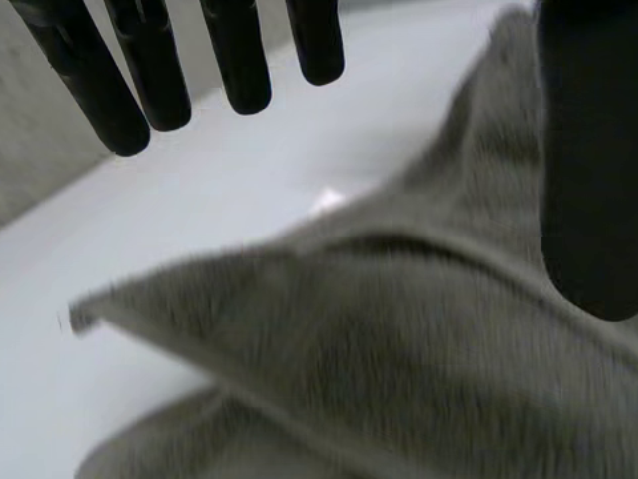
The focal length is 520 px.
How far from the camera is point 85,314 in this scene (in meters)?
0.19

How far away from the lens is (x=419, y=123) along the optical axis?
1.436ft

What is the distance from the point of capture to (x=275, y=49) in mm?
881

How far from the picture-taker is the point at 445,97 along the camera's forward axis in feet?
1.50

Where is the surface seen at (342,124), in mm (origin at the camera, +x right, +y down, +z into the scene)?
(22, -110, 498)

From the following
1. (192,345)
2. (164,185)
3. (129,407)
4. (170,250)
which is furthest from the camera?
(164,185)

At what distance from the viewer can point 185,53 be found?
2.506ft

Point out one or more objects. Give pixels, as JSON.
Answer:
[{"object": "towel", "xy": [414, 362]}]

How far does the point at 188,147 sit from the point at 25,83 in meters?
0.22

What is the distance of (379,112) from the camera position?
0.48 meters

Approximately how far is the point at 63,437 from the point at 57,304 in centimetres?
15.5

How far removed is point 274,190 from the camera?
0.43m

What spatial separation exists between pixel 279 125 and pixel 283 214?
7.68 inches

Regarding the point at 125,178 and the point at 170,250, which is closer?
the point at 170,250

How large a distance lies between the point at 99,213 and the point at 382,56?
37.3cm

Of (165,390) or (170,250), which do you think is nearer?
(165,390)

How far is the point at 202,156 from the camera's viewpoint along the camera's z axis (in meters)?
0.57

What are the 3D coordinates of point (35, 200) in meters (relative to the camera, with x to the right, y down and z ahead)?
(-0.360, -0.050, 0.650)
